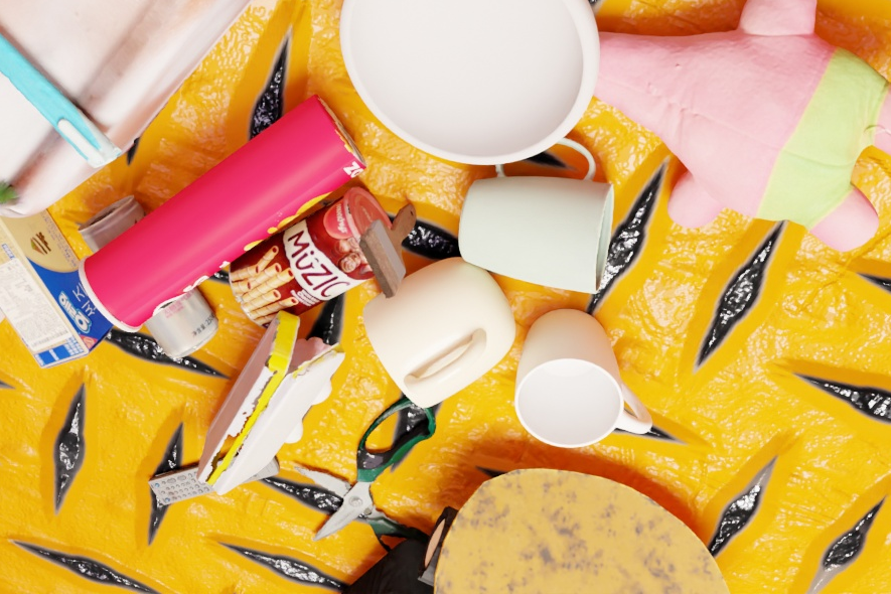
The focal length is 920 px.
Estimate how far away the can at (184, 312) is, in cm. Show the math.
Endpoints: (102, 209), (201, 347)
Real span ≈ 14.3 cm
Apparent span = √((201 − 102)² + (347 − 209)²) = 170 px
Distance = focal length × real span / apparent span = 920 × 14.3 / 170 = 77.4 cm
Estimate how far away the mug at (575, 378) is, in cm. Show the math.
Endpoints: (571, 308), (571, 448)
Real span ≈ 11.1 cm
Apparent span = 448 − 308 = 140 px
Distance = focal length × real span / apparent span = 920 × 11.1 / 140 = 72.9 cm
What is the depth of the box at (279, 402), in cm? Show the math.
Endpoints: (312, 338), (219, 494)
Real span ≈ 14.9 cm
Apparent span = √((312 − 219)² + (494 − 338)²) = 182 px
Distance = focal length × real span / apparent span = 920 × 14.9 / 182 = 75.3 cm
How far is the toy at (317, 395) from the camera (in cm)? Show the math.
Endpoints: (305, 338), (248, 446)
Real span ≈ 10.6 cm
Apparent span = √((305 − 248)² + (446 − 338)²) = 122 px
Distance = focal length × real span / apparent span = 920 × 10.6 / 122 = 79.9 cm
